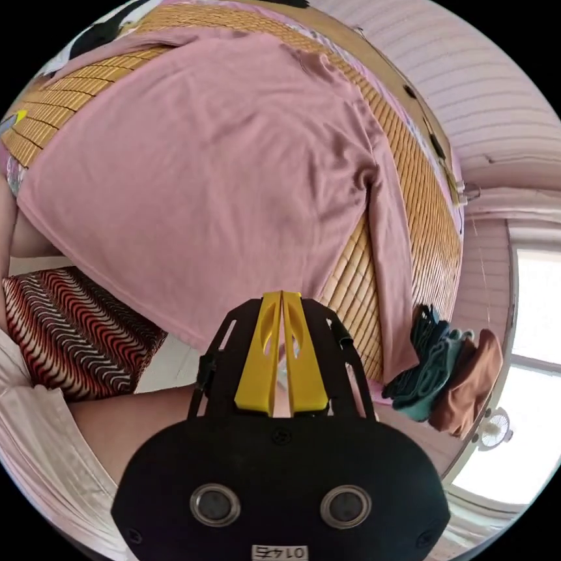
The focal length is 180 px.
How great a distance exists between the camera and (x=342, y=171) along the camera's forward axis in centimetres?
28.2

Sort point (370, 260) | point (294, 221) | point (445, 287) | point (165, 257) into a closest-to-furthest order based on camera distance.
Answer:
point (165, 257) → point (294, 221) → point (370, 260) → point (445, 287)

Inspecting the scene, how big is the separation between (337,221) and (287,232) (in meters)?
0.09

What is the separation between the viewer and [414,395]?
35.2 cm

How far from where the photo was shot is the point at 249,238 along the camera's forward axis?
0.753 feet

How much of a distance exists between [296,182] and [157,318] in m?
0.27

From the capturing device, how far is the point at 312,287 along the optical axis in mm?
269

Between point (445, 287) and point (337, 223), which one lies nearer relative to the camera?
point (337, 223)

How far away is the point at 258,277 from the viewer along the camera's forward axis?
23.7 cm

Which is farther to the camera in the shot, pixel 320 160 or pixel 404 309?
pixel 404 309

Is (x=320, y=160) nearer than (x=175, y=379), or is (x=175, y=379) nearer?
(x=320, y=160)

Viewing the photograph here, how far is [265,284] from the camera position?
0.24m

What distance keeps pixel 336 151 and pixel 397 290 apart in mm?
333

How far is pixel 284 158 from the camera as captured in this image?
0.24 metres

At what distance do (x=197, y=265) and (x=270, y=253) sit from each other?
94 mm

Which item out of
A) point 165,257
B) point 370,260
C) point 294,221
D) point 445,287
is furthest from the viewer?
point 445,287

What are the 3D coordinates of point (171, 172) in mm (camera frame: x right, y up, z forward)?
(-134, 135, 183)

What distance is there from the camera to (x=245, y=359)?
7.2 cm

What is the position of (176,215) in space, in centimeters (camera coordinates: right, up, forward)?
(-12.2, 7.8, 19.0)

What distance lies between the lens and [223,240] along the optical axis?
8.51 inches

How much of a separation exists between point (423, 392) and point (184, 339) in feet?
1.85

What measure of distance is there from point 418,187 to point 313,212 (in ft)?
1.66

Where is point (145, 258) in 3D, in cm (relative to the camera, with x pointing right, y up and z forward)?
(-15.6, 2.8, 17.9)
